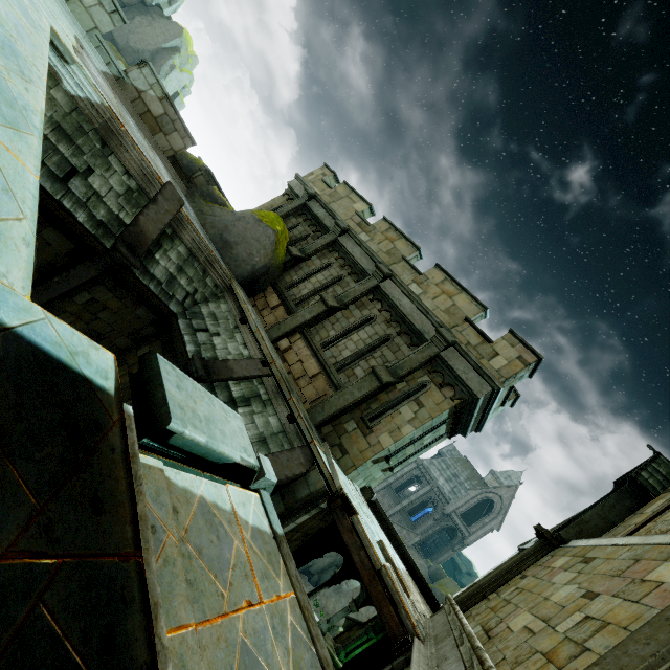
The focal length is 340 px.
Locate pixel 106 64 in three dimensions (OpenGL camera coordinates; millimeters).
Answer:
(-6220, 7359, -9109)

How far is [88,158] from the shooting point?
22.9ft

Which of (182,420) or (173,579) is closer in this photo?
(173,579)

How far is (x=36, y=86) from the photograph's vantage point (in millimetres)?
3254

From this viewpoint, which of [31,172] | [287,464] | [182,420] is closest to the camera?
[31,172]

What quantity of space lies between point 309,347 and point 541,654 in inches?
356

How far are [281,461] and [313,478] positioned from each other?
830 mm

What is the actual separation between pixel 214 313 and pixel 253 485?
25.0 ft

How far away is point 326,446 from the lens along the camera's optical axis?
9.13 meters

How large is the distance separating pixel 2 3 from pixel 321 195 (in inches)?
512

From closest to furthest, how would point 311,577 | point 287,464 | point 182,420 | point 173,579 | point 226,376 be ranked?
point 173,579 → point 182,420 → point 287,464 → point 226,376 → point 311,577

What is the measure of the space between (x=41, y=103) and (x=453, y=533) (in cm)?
5760

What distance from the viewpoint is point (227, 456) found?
3.63 metres

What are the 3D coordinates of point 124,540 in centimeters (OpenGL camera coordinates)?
(-81, -79, -129)

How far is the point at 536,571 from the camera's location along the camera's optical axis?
305 inches

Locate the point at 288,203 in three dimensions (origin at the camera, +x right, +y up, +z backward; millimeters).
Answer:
(-2303, 6496, -16562)

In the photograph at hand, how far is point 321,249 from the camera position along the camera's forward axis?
555 inches

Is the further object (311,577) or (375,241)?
(311,577)

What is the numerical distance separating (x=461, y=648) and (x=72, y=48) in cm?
1215

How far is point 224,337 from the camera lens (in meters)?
9.88

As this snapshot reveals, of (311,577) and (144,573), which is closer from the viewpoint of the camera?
(144,573)

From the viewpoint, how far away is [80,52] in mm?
7145

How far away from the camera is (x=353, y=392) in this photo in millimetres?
9930
